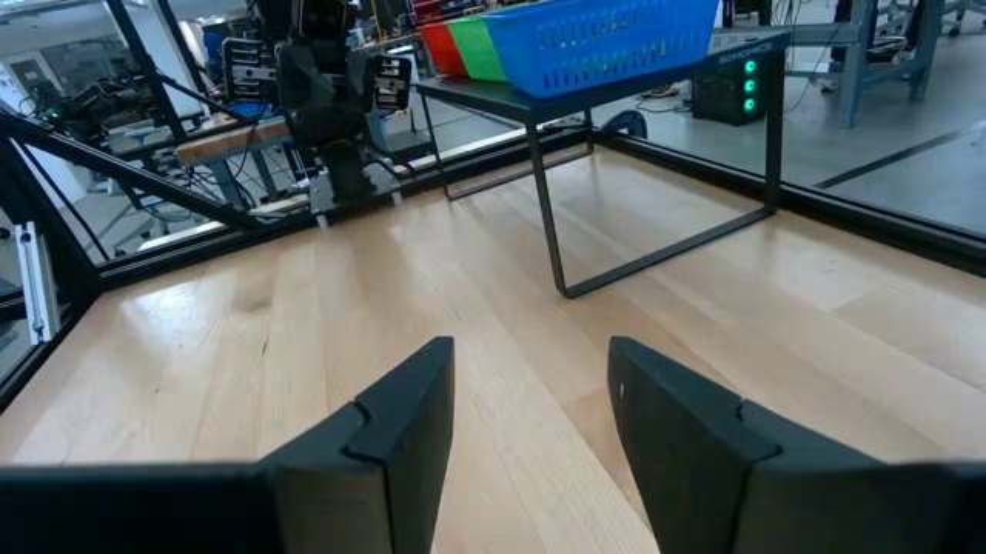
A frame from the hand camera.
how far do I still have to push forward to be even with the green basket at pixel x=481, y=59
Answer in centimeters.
41.7 cm
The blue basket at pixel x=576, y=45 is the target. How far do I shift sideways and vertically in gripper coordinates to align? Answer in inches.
1.8 in right / 3.2 in up
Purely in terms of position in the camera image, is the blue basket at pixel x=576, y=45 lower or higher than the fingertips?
higher
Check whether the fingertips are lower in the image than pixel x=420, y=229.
yes
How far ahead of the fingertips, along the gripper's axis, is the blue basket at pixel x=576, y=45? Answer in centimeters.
26.6 cm
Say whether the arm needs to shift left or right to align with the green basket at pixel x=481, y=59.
left
